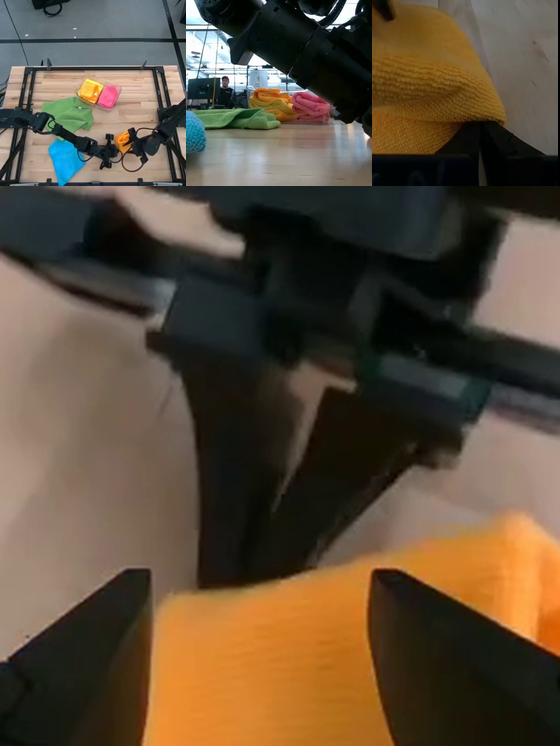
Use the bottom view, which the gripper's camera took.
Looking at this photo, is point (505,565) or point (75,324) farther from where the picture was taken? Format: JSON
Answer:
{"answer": "point (75,324)"}
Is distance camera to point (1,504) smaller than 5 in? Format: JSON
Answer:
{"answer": false}
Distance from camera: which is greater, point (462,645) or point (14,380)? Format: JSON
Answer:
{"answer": "point (14,380)"}
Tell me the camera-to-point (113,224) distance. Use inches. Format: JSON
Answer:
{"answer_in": 7}
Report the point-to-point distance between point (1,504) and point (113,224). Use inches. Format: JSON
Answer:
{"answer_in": 3}
